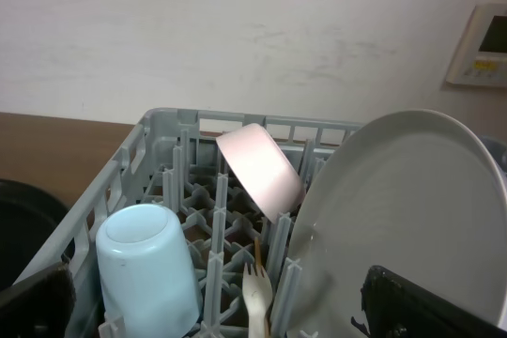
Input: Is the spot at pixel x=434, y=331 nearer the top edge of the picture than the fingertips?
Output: no
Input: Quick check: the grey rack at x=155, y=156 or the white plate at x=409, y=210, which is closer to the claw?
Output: white plate
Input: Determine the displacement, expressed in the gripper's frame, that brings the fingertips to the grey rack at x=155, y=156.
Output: left: 90 mm, down: 92 mm, forward: 325 mm
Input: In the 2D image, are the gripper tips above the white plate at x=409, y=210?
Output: no
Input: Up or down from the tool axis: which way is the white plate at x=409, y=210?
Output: down
